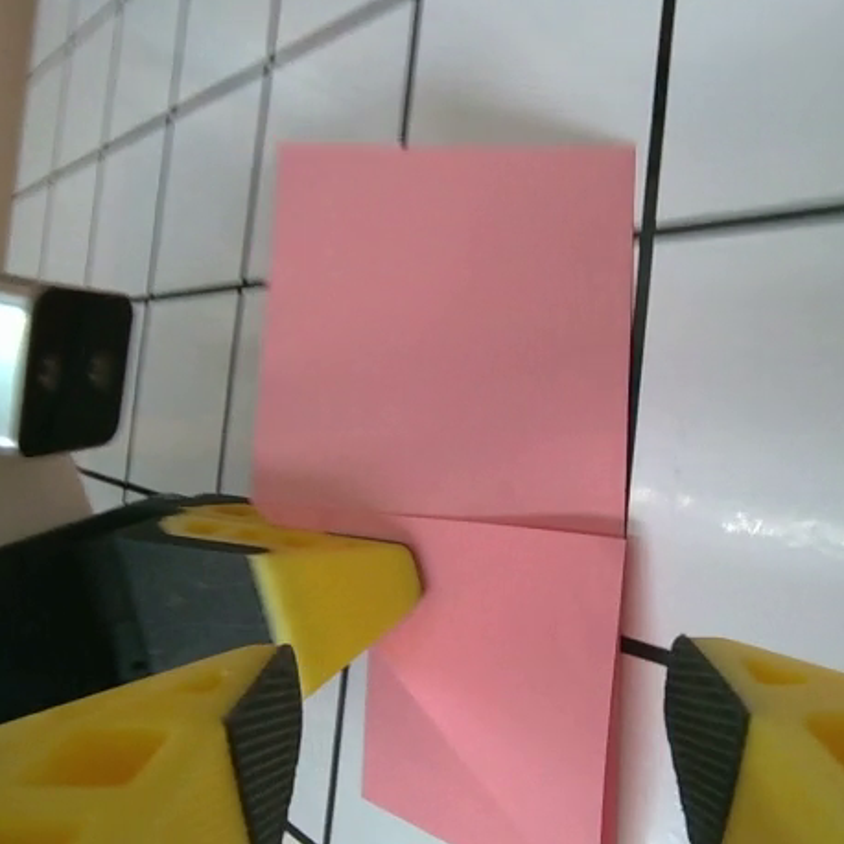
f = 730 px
Compute the distance between the fingertips and the pink paper @ (491, 684).
111 millimetres.

